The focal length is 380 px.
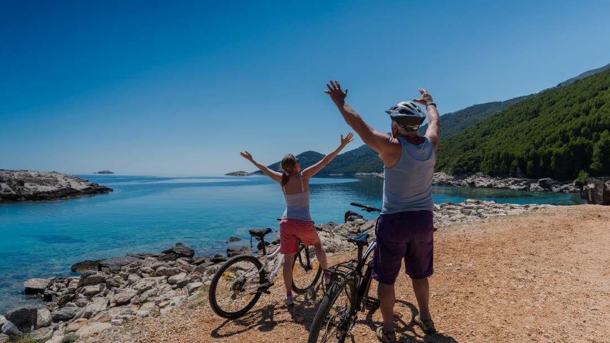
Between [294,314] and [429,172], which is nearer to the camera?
[429,172]

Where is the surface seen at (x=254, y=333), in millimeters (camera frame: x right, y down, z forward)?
(-739, 2412, 5339)

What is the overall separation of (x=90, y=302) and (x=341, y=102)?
11831 millimetres

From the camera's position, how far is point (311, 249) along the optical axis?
34.4 ft

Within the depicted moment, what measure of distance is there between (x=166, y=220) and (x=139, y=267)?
2097 cm

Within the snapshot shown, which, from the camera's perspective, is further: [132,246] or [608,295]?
[132,246]

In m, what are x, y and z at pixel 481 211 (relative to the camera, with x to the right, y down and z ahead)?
(8.93, 2.14, 18.77)

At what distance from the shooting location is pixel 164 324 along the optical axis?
19.8 feet

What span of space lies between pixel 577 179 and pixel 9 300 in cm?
7672

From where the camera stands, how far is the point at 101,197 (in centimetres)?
6991

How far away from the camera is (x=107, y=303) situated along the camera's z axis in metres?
10.3

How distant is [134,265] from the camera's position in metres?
18.0

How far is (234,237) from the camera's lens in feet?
87.2

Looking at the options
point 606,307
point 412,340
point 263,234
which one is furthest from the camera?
point 263,234

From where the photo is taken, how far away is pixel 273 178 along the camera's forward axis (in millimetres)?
6194

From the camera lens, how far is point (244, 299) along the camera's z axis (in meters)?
6.12

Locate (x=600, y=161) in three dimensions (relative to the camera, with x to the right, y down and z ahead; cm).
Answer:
(5290, -137, 6690)

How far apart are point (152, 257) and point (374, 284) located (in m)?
16.4

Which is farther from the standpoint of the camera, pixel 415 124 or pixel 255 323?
pixel 255 323

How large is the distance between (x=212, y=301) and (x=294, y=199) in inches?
82.2

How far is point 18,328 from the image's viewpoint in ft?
33.8

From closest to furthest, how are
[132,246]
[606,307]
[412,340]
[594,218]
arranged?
[412,340] → [606,307] → [594,218] → [132,246]

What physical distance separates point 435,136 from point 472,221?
11.6m
